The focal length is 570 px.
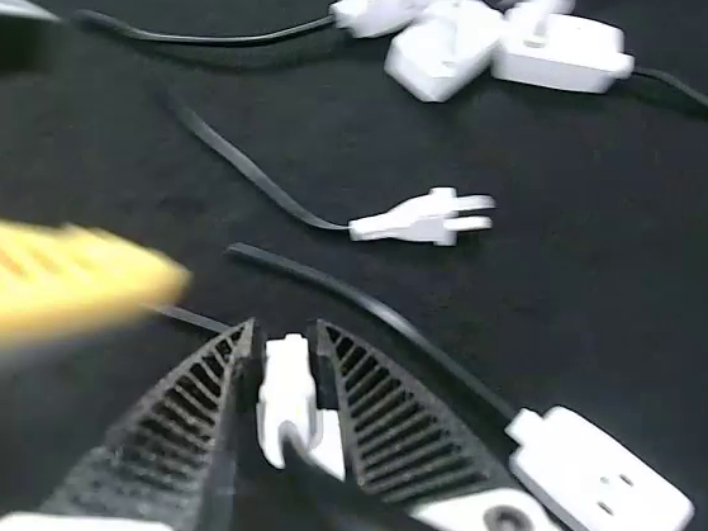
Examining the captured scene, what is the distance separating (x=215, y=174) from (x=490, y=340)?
5.24 inches

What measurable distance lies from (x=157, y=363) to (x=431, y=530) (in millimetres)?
160

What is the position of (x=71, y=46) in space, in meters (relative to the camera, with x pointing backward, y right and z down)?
(-0.267, -0.133, -0.103)

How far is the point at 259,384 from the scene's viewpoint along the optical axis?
11.9 cm

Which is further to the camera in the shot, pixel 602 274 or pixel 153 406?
pixel 602 274

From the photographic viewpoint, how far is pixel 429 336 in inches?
8.85

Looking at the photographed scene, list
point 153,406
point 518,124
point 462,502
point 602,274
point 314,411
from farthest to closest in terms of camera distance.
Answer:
point 518,124 → point 602,274 → point 314,411 → point 153,406 → point 462,502

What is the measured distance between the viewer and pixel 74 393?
0.204 metres

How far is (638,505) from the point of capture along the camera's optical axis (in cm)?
18.6

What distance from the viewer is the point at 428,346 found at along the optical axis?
0.221 metres

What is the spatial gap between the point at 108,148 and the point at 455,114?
0.514 feet

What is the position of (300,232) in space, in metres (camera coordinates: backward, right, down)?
(-0.238, -0.022, -0.014)

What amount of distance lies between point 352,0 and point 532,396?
0.192 meters

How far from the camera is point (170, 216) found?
23.5cm

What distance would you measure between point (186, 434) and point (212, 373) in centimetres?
1.8

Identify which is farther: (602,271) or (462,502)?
(602,271)

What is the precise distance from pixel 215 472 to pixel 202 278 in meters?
0.144

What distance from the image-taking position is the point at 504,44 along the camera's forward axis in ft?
0.892

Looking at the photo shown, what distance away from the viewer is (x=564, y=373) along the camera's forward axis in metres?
0.224

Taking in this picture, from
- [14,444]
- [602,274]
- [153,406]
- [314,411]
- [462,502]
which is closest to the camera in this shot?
[462,502]

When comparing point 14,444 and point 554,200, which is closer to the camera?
point 14,444

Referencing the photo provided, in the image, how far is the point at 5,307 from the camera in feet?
0.215

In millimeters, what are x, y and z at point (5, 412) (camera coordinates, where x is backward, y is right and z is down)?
(-200, -123, 52)
